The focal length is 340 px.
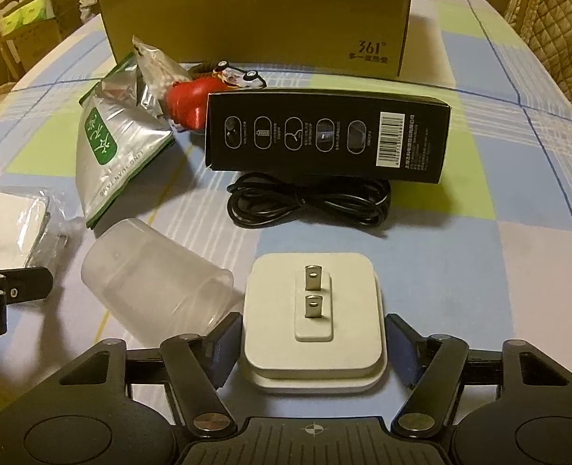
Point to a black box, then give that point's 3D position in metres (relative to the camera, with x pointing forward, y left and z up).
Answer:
(329, 137), at (0.169, -0.021, 0.048)

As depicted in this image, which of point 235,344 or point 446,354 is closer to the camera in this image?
point 446,354

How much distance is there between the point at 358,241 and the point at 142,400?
5.53 inches

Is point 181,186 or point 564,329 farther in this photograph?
point 181,186

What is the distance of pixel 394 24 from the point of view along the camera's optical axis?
10.11 inches

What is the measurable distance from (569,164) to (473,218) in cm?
14.1

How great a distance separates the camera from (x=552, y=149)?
239 millimetres

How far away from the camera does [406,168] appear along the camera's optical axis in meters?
0.169

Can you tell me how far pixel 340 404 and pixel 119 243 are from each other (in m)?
0.135

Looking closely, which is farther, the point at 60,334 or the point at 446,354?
the point at 60,334

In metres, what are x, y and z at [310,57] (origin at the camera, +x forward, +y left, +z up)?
(0.307, -0.022, 0.169)

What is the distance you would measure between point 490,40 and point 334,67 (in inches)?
10.63

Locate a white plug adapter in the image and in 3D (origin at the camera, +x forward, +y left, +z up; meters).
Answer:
[312,326], at (0.119, -0.009, -0.033)

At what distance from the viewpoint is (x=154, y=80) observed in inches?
10.67

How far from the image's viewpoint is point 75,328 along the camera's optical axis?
0.168 meters

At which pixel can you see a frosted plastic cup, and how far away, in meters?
(156, 284), 0.159 meters

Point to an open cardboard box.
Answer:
[259,3]

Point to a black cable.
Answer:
(310,204)

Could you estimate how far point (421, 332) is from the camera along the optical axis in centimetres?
15.8

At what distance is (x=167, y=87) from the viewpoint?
0.263 m

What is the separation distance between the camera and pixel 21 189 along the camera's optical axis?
0.247 metres

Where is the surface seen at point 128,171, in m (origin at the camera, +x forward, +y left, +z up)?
(0.202, 0.100, 0.038)
